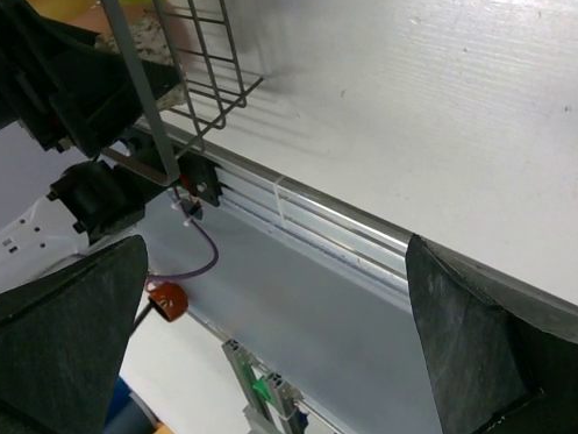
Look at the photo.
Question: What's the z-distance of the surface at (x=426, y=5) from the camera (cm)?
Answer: 24.3 centimeters

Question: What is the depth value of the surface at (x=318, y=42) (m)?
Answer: 0.312 meters

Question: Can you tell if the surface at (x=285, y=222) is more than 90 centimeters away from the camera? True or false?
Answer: False

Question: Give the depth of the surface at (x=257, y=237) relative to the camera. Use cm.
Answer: 57.1 centimeters

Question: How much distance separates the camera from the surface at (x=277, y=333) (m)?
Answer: 0.745 meters

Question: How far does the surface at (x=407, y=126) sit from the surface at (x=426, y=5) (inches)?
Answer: 3.3 inches

